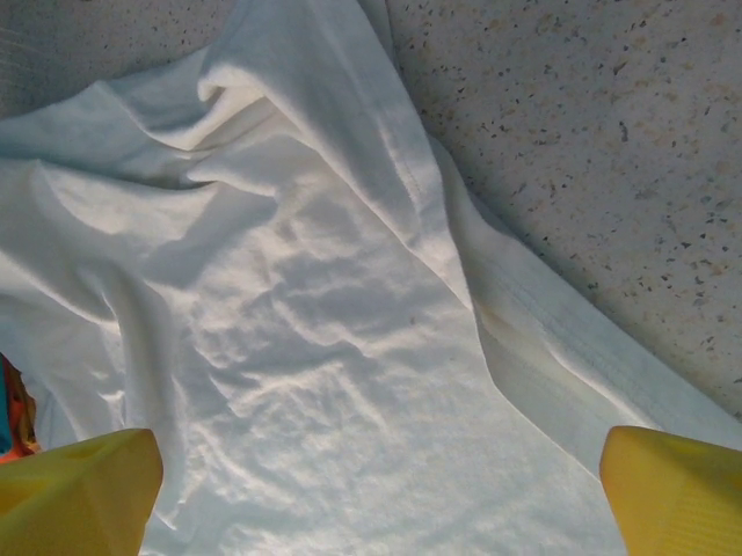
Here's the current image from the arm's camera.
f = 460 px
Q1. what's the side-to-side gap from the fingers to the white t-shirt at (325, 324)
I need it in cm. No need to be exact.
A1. Something like 3 cm to the left.

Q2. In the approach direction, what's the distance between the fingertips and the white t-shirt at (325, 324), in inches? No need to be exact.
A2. 6 in more.

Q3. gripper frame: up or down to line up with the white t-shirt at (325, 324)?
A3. Go down.

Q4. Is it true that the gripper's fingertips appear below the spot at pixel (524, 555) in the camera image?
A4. No.

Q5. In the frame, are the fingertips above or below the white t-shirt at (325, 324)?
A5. The fingertips appear below the white t-shirt at (325, 324) in the frame.

